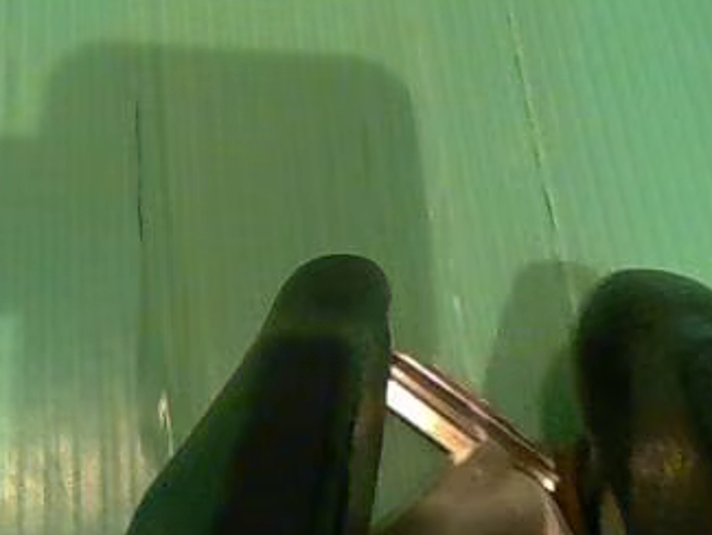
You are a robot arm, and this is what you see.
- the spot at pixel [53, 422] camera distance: 11 cm
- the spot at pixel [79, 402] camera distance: 11 cm
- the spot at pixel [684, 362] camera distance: 8 cm
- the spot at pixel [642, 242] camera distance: 12 cm
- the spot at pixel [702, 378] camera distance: 7 cm
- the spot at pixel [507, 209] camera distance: 12 cm
